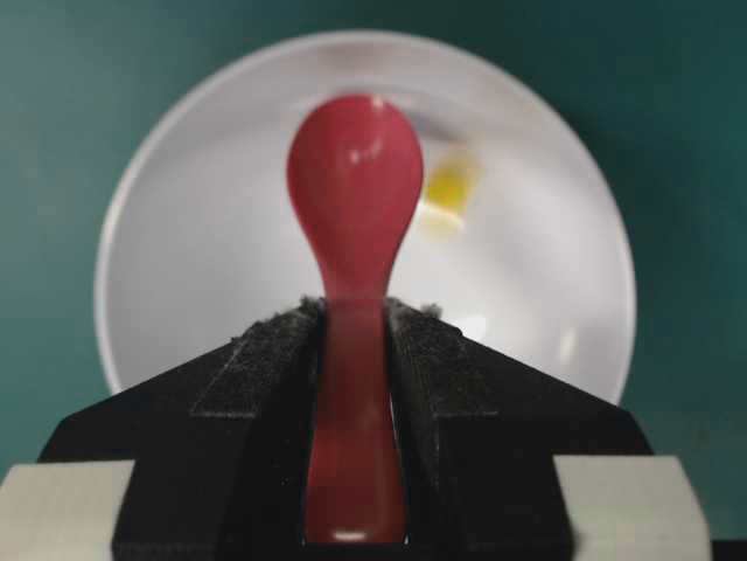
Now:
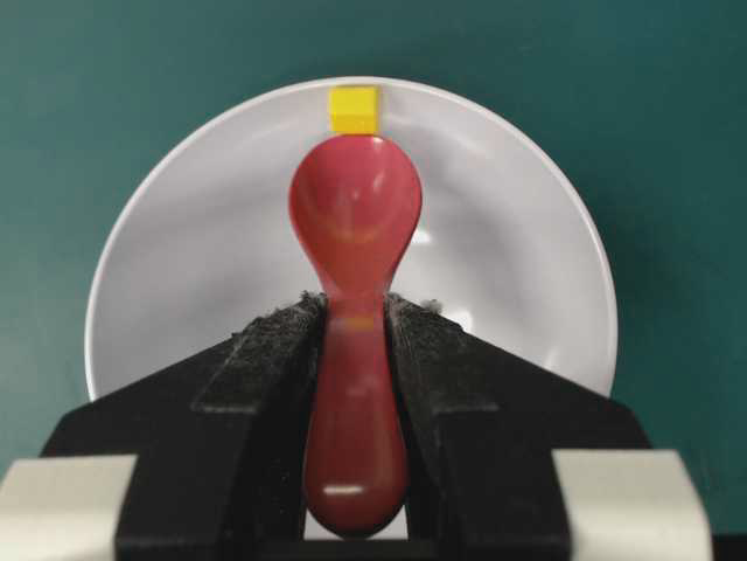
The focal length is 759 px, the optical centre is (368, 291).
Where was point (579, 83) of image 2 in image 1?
out of view
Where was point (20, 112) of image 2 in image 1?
out of view
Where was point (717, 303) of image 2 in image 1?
[739, 262]
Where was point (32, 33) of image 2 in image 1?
out of view
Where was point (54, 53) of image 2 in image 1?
out of view
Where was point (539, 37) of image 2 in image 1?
out of view
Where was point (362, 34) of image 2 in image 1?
out of view
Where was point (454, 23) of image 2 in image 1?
out of view
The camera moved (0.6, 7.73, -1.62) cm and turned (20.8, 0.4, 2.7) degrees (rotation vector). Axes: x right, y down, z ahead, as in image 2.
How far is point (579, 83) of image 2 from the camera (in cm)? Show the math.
In image 1: out of view, so can't triangulate
Depth ≈ 30.9 cm
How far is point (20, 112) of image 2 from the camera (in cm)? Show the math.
In image 1: out of view, so can't triangulate
Depth ≈ 33.3 cm
